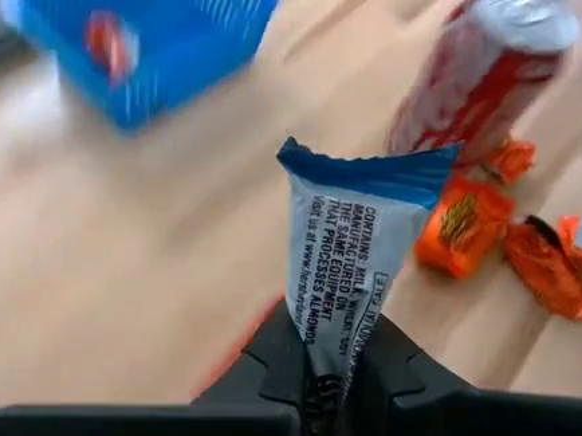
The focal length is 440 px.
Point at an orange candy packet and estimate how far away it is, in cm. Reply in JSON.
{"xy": [467, 222], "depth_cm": 27.8}
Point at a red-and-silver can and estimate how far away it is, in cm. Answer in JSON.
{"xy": [508, 38], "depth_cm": 20.9}
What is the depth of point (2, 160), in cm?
28.7
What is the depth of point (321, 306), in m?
0.080
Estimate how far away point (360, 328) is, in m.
0.080
